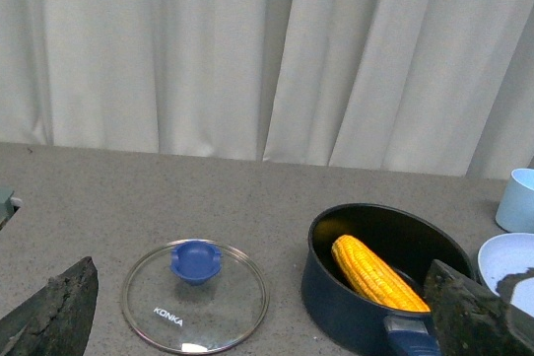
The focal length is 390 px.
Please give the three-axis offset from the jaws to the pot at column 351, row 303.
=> right 11.2 centimetres, down 20.4 centimetres and forward 19.4 centimetres
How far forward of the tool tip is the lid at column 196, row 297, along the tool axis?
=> 26.0 centimetres
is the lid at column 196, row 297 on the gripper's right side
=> no
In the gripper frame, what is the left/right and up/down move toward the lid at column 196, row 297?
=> left 4.0 centimetres and down 25.8 centimetres
